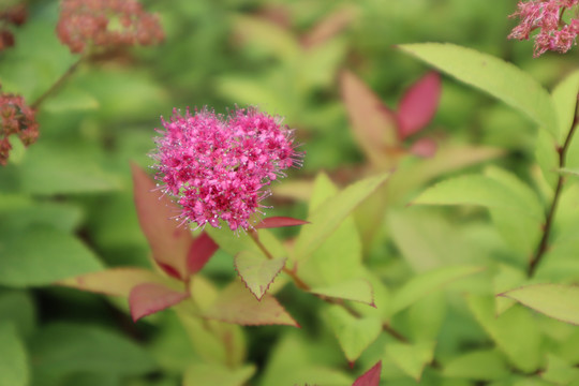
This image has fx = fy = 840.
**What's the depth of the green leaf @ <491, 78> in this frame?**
9.4 inches

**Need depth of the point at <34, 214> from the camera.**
12.7 inches

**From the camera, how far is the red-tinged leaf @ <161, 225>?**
10.1 inches

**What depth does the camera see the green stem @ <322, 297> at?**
9.8 inches

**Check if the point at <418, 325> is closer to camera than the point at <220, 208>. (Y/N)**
N

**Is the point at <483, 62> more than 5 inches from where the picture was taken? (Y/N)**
Y

